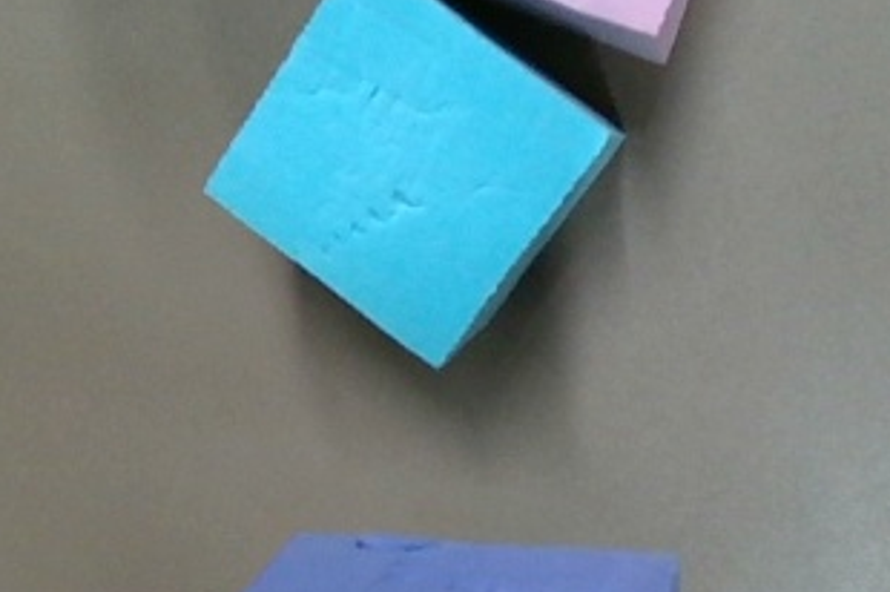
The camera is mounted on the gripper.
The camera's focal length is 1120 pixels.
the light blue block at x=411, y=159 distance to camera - 22 centimeters
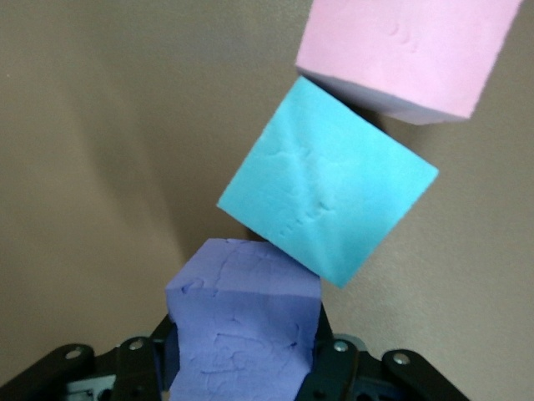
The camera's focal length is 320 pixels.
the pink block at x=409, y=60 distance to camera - 11 centimeters
